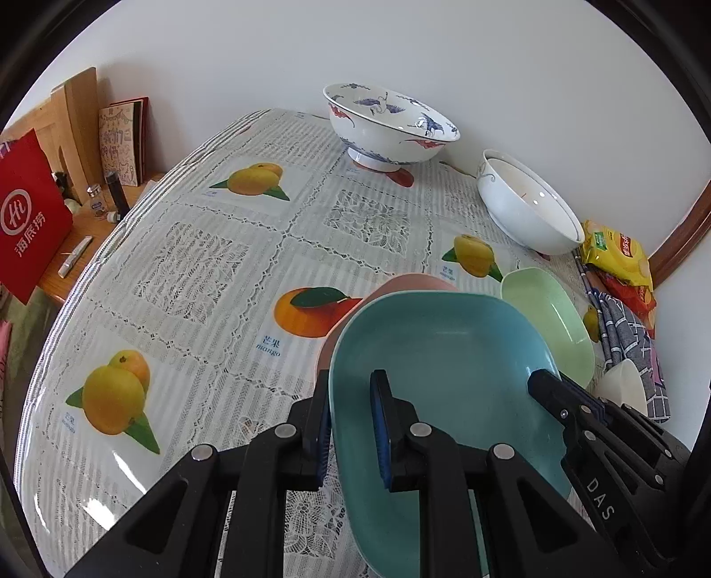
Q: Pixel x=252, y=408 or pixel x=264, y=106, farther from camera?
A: pixel x=264, y=106
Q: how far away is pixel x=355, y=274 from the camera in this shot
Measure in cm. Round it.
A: 22 cm
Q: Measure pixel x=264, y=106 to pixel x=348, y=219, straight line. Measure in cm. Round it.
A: 33 cm
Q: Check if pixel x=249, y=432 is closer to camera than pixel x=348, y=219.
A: yes
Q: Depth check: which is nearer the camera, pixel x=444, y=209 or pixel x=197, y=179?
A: pixel x=197, y=179
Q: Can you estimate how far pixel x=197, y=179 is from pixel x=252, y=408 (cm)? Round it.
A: 24 cm
